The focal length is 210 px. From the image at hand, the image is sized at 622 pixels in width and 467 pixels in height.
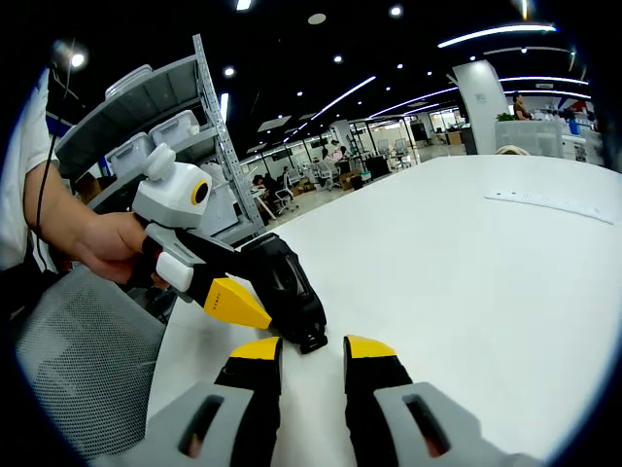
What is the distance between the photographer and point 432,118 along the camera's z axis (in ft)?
15.481

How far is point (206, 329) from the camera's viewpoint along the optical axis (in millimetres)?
227

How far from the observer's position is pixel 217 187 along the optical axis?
1.064m

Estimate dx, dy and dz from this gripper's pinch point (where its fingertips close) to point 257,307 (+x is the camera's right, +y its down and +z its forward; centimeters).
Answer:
(-4.4, -1.5, 1.0)

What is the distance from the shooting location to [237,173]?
0.914 metres

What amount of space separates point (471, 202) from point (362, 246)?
222 millimetres

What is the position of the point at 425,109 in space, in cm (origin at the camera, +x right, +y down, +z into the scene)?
(342.7, -407.9, 470.7)

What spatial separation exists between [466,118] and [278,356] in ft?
19.802

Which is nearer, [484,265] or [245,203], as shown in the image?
[484,265]

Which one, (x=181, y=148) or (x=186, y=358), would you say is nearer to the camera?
(x=186, y=358)

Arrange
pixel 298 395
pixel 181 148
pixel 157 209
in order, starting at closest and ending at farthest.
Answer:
pixel 298 395, pixel 157 209, pixel 181 148

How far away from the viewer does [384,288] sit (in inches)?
7.62

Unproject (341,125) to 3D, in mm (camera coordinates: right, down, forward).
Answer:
(789, -3347, 5208)

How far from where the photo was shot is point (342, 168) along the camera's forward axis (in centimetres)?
495.0

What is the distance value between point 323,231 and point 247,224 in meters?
0.717

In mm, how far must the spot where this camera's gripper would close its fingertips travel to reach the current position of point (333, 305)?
76

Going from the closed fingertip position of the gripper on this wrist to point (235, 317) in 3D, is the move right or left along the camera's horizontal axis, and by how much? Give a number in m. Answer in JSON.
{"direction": "left", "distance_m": 0.059}

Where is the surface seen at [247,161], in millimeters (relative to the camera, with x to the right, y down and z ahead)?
(-1914, -2309, 5370)

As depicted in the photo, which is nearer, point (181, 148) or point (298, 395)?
point (298, 395)

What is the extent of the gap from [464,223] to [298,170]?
5705 millimetres

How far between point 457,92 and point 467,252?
6.227m

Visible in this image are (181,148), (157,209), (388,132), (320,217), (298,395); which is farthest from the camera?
(388,132)

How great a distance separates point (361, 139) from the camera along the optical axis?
203.11 inches

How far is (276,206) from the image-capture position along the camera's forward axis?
4545 millimetres

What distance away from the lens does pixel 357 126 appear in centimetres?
521.3

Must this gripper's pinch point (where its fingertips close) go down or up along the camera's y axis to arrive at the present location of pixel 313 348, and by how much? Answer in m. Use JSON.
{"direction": "down", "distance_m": 0.025}

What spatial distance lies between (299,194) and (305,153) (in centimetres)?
121.3
